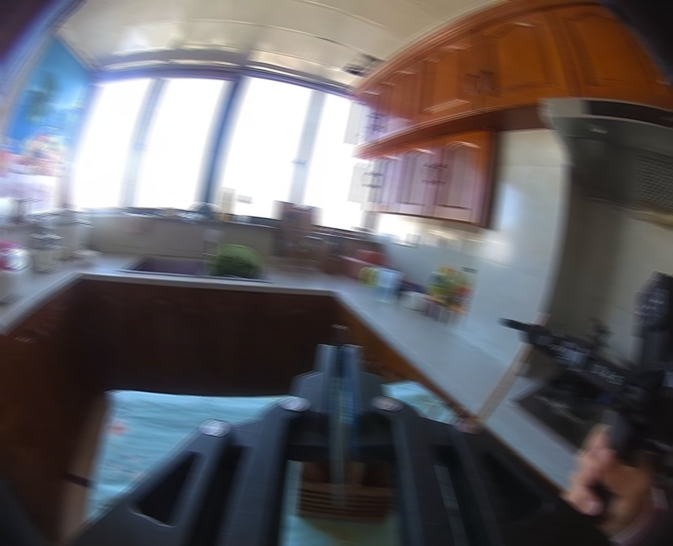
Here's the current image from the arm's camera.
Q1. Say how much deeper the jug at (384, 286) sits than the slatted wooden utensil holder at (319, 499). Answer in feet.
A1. Approx. 3.6 feet

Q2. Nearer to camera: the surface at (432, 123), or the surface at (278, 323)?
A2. The surface at (432, 123)

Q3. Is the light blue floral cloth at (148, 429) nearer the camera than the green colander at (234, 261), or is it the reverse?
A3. The light blue floral cloth

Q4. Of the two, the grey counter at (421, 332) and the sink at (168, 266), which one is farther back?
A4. The sink

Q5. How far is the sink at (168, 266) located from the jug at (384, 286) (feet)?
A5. Approx. 4.1 feet

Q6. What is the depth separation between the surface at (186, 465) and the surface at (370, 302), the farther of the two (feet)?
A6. Approx. 4.1 feet

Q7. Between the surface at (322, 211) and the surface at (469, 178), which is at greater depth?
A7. The surface at (322, 211)

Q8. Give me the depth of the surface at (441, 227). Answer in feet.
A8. Approx. 4.9 feet

